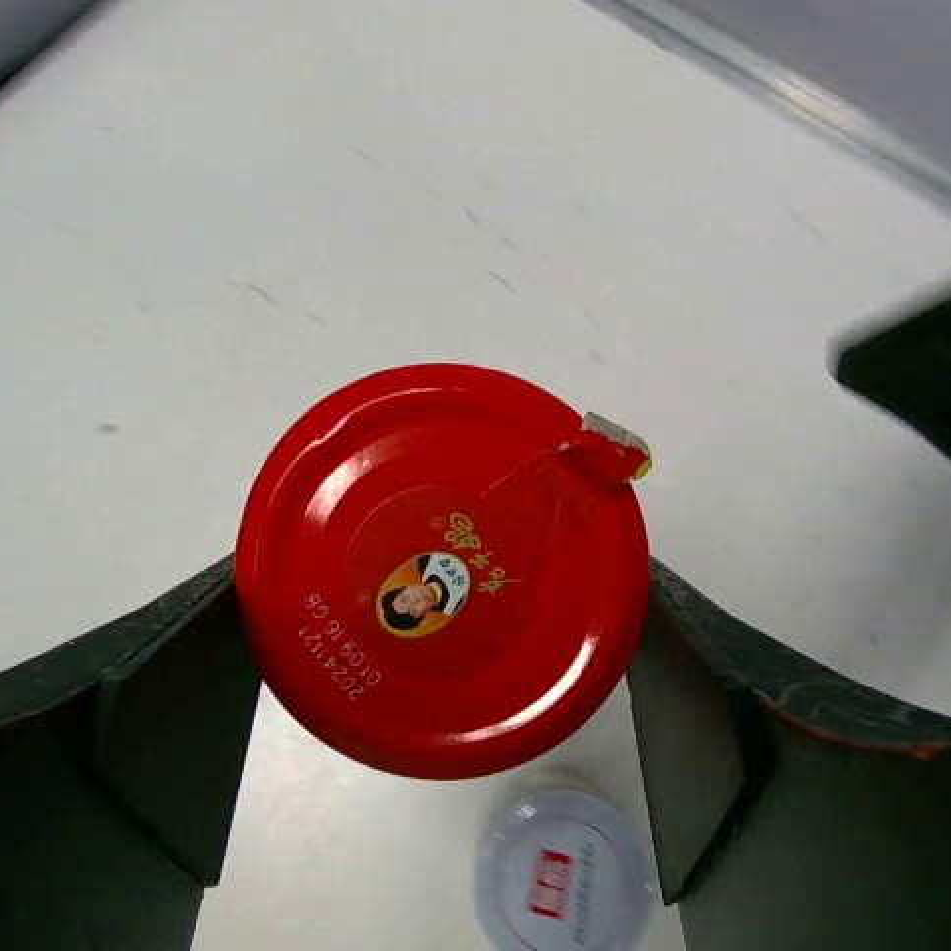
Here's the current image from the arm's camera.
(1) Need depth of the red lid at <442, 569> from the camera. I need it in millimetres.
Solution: 116mm
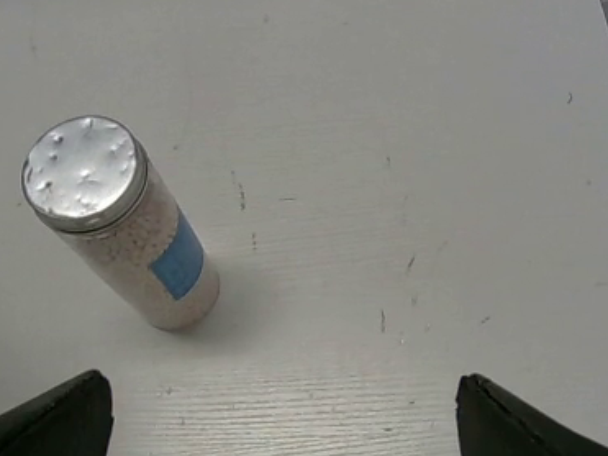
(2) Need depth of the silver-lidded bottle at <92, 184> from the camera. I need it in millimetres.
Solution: 291mm
